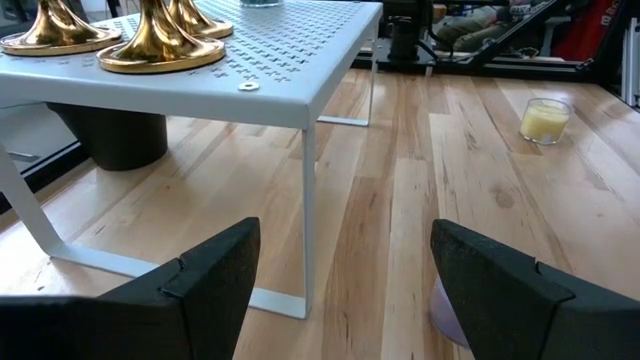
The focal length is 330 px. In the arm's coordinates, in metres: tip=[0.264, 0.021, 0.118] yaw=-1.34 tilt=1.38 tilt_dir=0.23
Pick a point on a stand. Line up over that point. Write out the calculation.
Stand: pixel (309, 220)
Spot straight below the gripper: below the image
Error right in the image ≈ -0.018 m
Error up in the image ≈ 0.065 m
Image right, in the arm's axes = (cos(yaw), sin(yaw)) = (cos(-1.34), sin(-1.34)) = (0.229, -0.973)
Image up, in the arm's axes = (-sin(yaw), cos(yaw)) = (0.973, 0.229)
Move = error right × image right + error up × image up = -0.018 × (0.229, -0.973) + 0.065 × (0.973, 0.229) = (0.059, 0.032) m
Target = tip + move = (0.264, 0.021) + (0.059, 0.032) = (0.323, 0.053) m
Length of the move = √(0.059² + 0.032²) = 0.067 m
Lined up before the move (within 0.02 m)? 0.067 ≥ 0.02, so no
